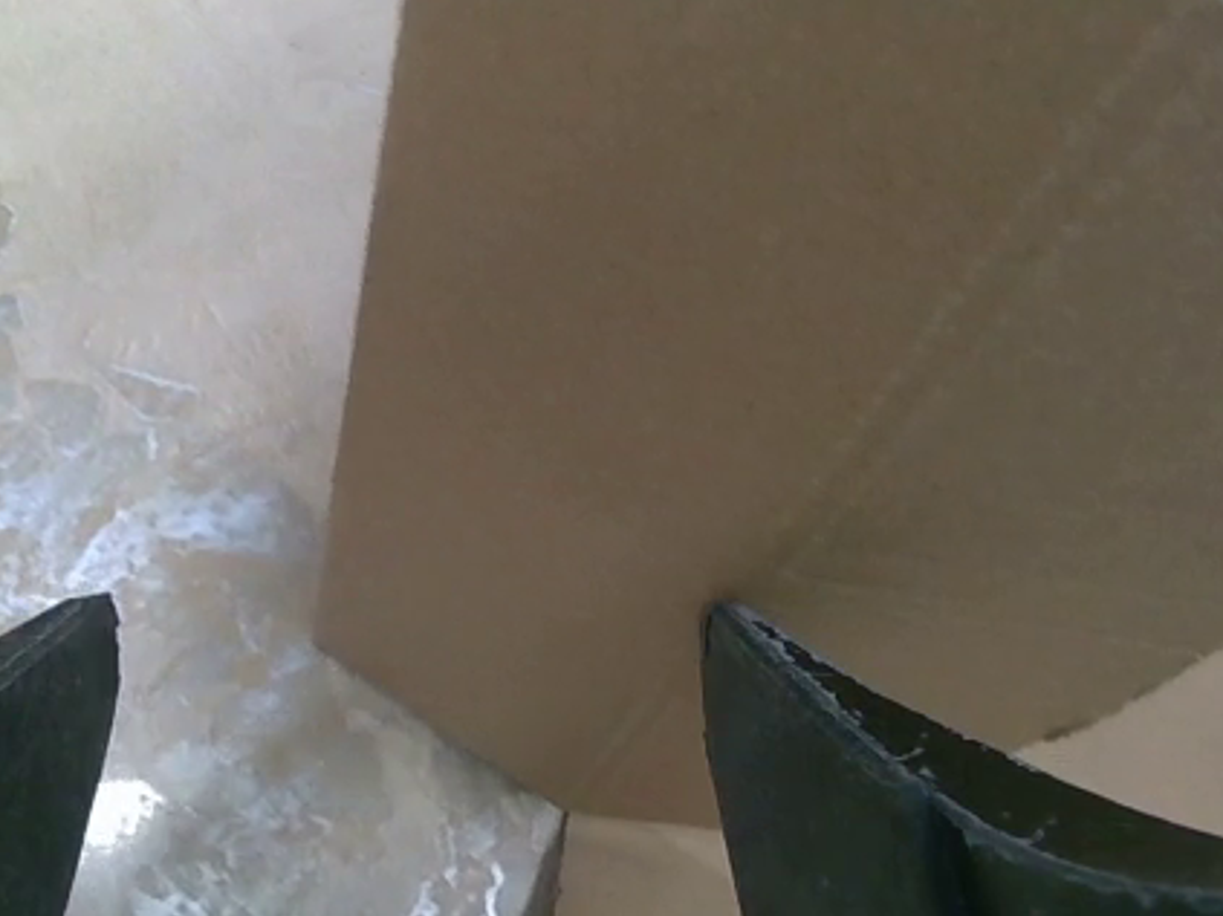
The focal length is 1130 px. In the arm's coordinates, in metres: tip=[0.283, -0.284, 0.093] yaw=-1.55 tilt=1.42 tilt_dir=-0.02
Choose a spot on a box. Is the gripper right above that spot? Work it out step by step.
Box: pixel (871, 241)
Going straight down, the gripper lands at: (300, 795)
Error right in the picture ≈ 0.025 m
Error up in the picture ≈ 0.012 m
Picture right, in the arm's axes = (cos(yaw), sin(yaw)) = (cos(-1.55), sin(-1.55)) = (0.021, -1.000)
Picture up, in the arm's axes = (-sin(yaw), cos(yaw)) = (1.000, 0.021)
Move = error right × picture right + error up × picture up = 0.025 × (0.021, -1.000) + 0.012 × (1.000, 0.021) = (0.013, -0.025) m
Goal = tip + move = (0.283, -0.284) + (0.013, -0.025) = (0.296, -0.309) m
Distance to move = √(0.013² + (-0.025)²) = 0.028 m
Lined up (within 0.02 m)? 0.028 ≥ 0.02, so no
